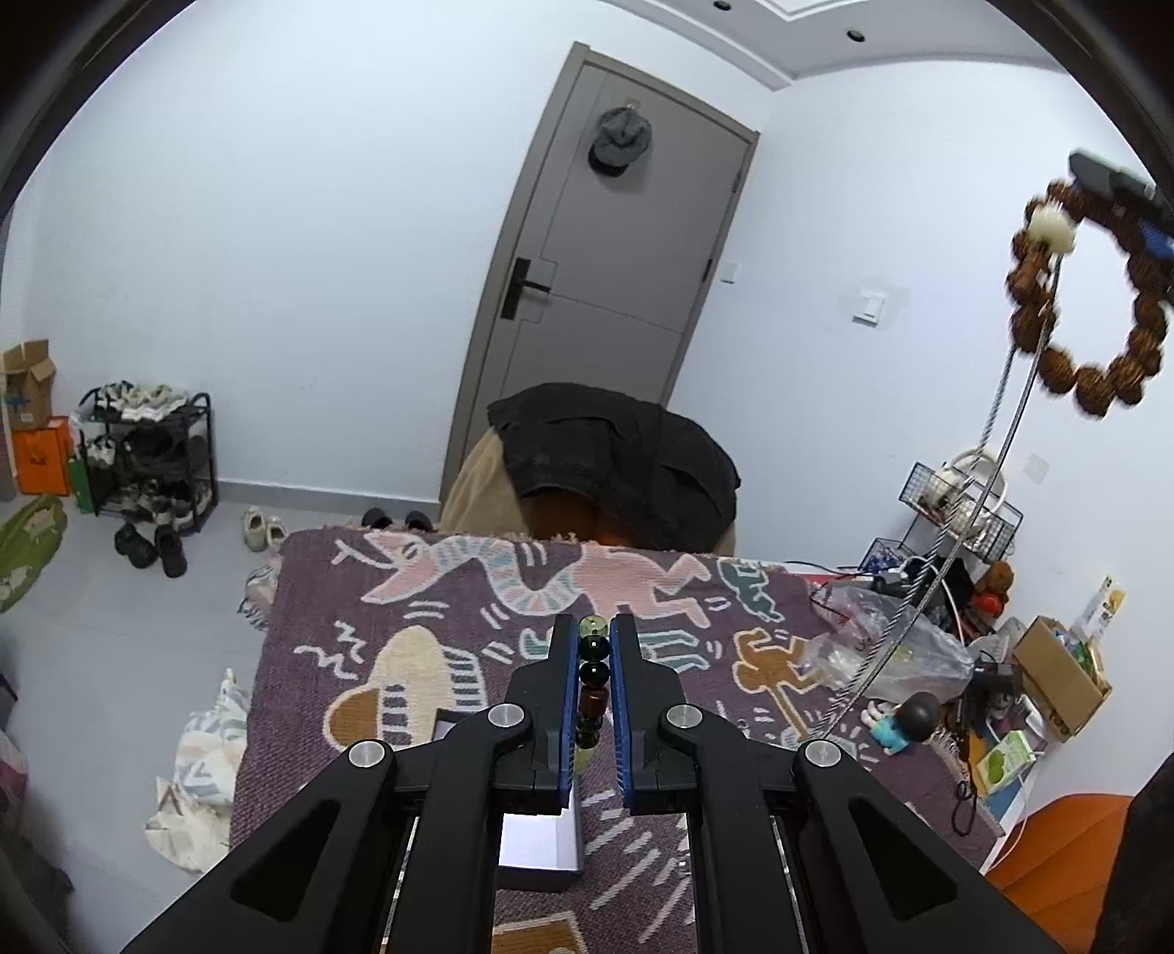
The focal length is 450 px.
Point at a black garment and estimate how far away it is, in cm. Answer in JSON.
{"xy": [650, 468], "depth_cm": 79.9}
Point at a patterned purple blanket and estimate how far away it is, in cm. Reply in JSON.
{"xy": [389, 627], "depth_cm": 40.4}
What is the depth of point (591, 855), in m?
0.265
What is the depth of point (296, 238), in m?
1.094
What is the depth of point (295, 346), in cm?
129.7
